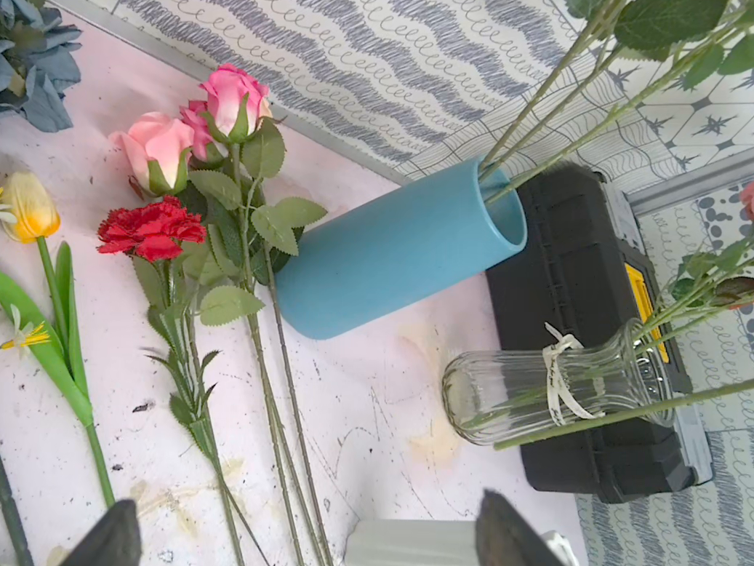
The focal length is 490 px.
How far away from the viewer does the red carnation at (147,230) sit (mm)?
The red carnation at (147,230) is at a depth of 330 millimeters.

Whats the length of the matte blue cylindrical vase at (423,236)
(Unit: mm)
Lengthwise, the matte blue cylindrical vase at (423,236) comes in at around 216 millimeters.

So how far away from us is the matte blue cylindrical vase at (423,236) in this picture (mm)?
The matte blue cylindrical vase at (423,236) lies at roughly 354 millimeters from the camera.

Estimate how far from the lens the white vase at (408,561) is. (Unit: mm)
The white vase at (408,561) is at a depth of 379 millimeters.

